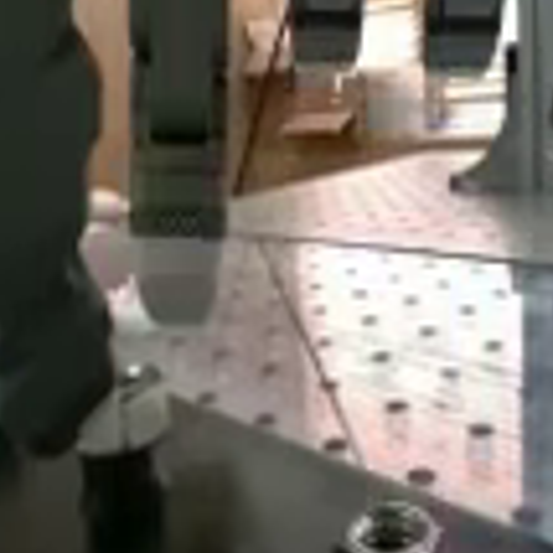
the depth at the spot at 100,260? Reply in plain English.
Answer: Looking through the camera, the spot at 100,260 is about 16.6 inches away.
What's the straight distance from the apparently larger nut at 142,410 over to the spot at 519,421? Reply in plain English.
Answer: The spot at 519,421 lies at a distance from the apparently larger nut at 142,410 of about 3.6 inches.
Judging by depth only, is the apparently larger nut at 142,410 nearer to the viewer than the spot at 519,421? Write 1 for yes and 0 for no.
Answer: 1
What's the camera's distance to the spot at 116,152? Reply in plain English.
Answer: The distance between the lens and the spot at 116,152 is 120.9 inches.
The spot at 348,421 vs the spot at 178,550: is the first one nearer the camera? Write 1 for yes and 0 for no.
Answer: 0
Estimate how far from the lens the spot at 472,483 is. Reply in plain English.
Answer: Relative to the camera, the spot at 472,483 sits at a depth of 5.8 inches.
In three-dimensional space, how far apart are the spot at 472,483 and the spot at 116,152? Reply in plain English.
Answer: Taking depth into account, the spot at 472,483 and the spot at 116,152 are 119.8 inches apart.
